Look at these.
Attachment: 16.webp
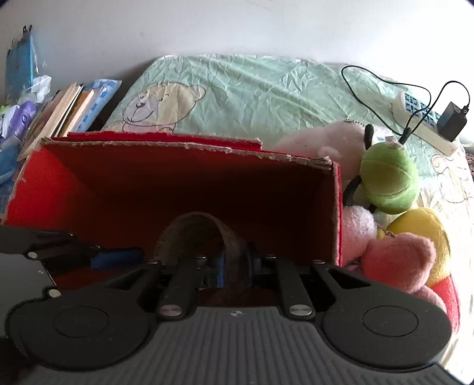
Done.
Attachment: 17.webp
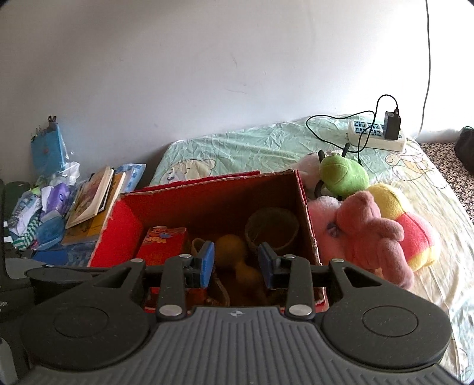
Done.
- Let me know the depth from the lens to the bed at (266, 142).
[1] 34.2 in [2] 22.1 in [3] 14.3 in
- [2] 22.1 in
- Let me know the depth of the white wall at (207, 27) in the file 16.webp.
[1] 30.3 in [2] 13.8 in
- [2] 13.8 in
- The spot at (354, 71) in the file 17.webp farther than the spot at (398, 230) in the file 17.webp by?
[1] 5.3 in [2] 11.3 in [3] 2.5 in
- [2] 11.3 in
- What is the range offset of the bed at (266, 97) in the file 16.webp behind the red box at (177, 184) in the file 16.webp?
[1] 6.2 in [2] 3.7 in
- [1] 6.2 in
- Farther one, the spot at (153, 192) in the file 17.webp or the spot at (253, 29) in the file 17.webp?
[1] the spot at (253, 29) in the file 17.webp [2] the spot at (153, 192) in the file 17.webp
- [1] the spot at (253, 29) in the file 17.webp
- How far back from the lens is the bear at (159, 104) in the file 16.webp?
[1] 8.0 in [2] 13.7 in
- [2] 13.7 in
